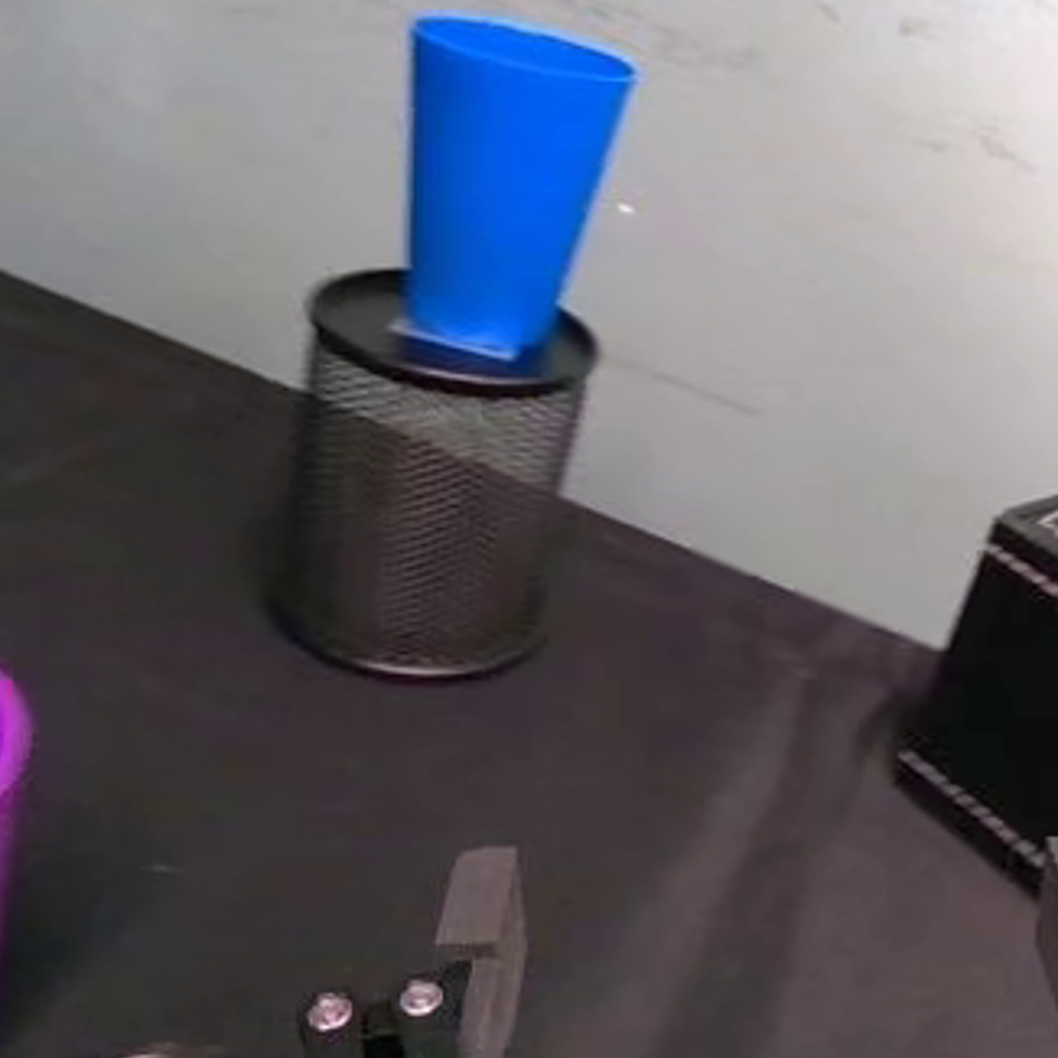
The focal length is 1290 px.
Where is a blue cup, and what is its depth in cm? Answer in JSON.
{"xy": [519, 105], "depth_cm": 33.1}
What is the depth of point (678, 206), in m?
0.720
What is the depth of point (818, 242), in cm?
69.5
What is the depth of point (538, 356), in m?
0.367
